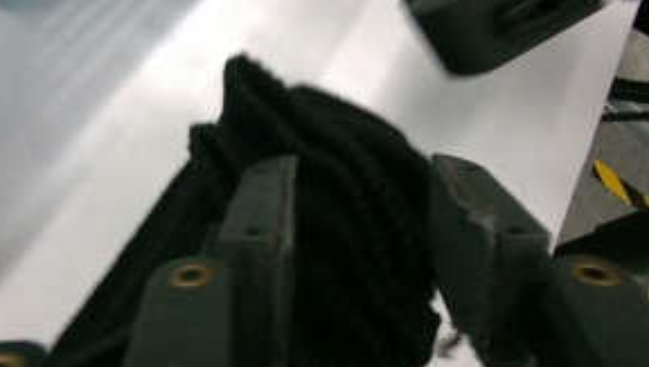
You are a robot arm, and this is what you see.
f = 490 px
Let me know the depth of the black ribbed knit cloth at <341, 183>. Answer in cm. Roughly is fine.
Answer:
Close to 11 centimetres.
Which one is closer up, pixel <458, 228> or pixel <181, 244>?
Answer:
Pixel <458, 228> is nearer.
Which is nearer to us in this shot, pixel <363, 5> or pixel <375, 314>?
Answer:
Pixel <375, 314> is nearer the lens.
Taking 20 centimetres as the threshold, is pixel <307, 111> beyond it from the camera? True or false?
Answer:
false
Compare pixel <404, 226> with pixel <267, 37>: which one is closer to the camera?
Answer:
I'd say pixel <404, 226>.
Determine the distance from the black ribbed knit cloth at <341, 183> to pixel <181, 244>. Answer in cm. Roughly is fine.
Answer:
About 4 centimetres, straight-line.
